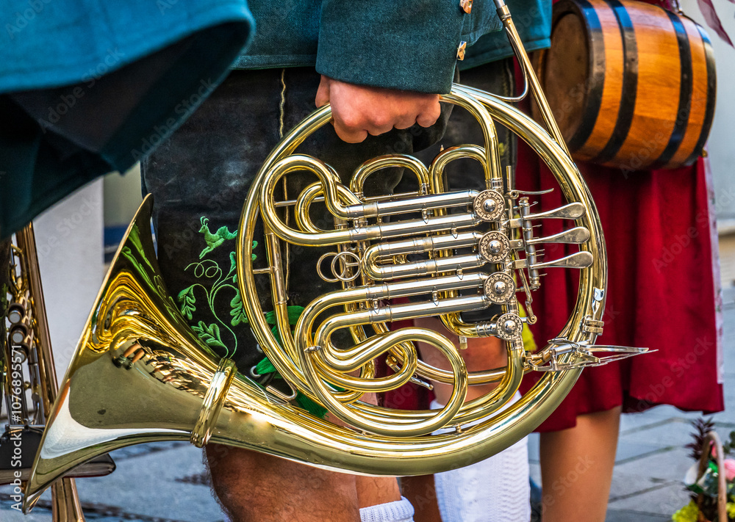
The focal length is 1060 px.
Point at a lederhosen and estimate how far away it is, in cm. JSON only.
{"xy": [221, 191], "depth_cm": 95.2}
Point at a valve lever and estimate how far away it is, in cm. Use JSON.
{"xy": [560, 263], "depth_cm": 99.8}
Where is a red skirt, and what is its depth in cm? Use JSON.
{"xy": [637, 293], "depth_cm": 136.7}
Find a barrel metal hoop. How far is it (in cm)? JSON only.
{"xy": [683, 92], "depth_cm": 115.5}
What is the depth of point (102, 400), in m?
0.913
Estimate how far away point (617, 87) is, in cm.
114.1
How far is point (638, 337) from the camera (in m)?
1.367
